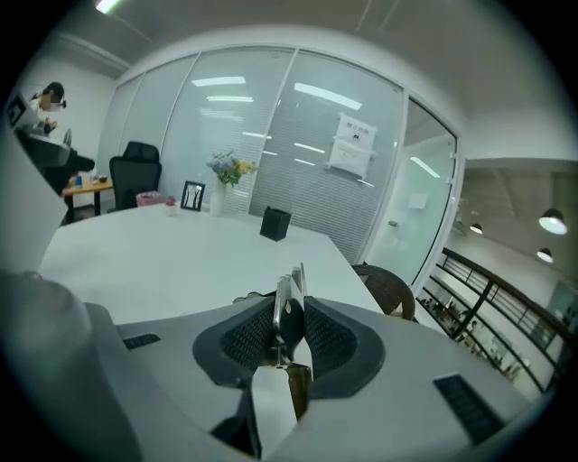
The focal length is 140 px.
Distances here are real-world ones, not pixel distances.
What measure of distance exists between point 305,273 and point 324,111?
120.1 centimetres

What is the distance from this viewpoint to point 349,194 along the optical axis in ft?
3.398

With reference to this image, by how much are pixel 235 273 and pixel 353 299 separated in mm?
297

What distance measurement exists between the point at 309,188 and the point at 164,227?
93.9cm

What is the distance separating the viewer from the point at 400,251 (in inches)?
47.99

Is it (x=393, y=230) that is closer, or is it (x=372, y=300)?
(x=372, y=300)

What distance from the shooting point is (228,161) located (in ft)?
1.764

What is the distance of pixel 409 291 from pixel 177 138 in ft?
7.015

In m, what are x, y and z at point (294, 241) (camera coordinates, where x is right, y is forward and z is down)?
(0.024, 0.614, 0.042)

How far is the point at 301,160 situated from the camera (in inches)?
38.47

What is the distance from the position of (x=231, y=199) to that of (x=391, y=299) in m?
1.334

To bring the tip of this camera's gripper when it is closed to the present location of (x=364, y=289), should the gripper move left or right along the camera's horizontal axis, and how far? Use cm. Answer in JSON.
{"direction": "right", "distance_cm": 23.3}

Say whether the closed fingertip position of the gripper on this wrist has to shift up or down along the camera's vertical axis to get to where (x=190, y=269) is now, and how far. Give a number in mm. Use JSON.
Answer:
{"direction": "down", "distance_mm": 28}

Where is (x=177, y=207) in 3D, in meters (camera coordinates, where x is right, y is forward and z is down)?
(-0.593, 0.602, -0.128)

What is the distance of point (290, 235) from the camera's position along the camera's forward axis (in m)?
0.685

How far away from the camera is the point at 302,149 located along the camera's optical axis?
3.128ft

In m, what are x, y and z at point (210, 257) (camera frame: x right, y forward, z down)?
(-0.201, 0.320, 0.066)

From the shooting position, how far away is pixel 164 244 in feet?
0.973

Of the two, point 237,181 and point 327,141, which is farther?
point 327,141

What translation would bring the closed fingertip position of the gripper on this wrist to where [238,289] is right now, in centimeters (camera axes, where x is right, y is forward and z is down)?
(-9.3, 14.5, 6.1)

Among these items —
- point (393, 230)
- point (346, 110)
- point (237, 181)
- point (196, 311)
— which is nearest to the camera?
point (196, 311)

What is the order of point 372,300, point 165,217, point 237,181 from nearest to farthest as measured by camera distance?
point 372,300
point 165,217
point 237,181

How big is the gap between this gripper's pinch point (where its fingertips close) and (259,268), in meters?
0.250

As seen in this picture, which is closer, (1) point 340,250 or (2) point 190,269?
(2) point 190,269

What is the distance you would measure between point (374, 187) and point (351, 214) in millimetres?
305

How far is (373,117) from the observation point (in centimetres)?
84.4

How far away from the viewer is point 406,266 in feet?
4.135
